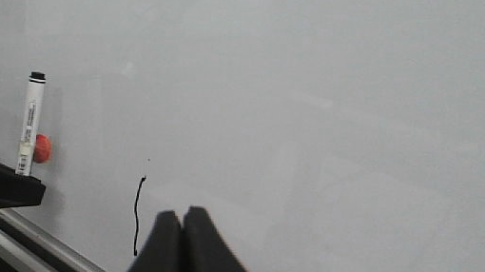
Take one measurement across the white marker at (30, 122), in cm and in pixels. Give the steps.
Physical span ≈ 10.1 cm
Opposite edges: (23, 174), (38, 72)
Span in pixels = √((38 − 23)² + (174 − 72)²) = 103 px
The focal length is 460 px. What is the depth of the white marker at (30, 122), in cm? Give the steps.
Distance = focal length × physical span ÷ span in pixels = 460 × 10.1 ÷ 103 = 45.1 cm
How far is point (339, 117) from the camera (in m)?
0.309
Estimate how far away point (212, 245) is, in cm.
9.2
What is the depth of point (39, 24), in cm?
49.1
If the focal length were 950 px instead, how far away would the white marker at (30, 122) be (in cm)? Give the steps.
Distance = focal length × physical span ÷ span in pixels = 950 × 10.1 ÷ 103 = 93.2 cm
